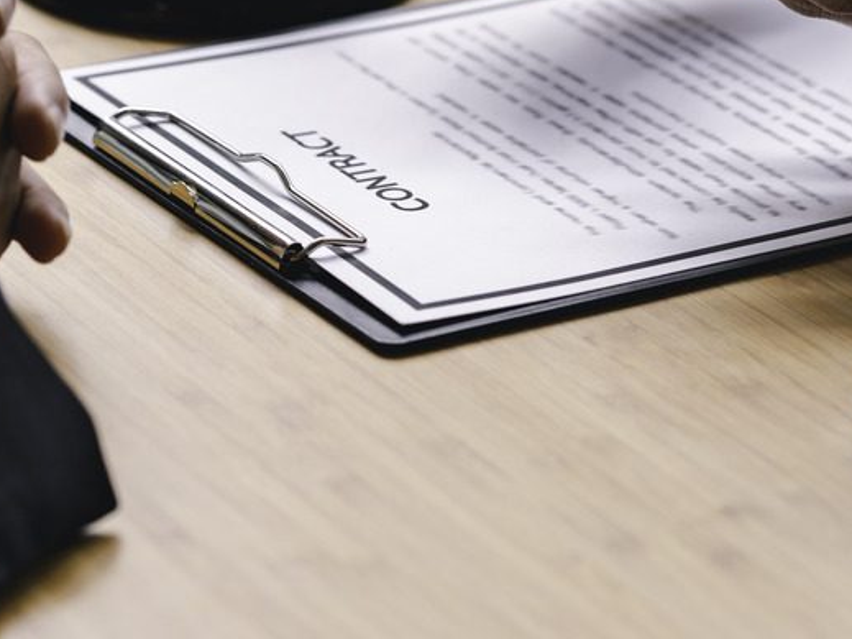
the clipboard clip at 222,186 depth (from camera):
88 cm
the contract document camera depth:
91 cm
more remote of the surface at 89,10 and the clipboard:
The surface at 89,10
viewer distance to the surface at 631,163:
90 cm
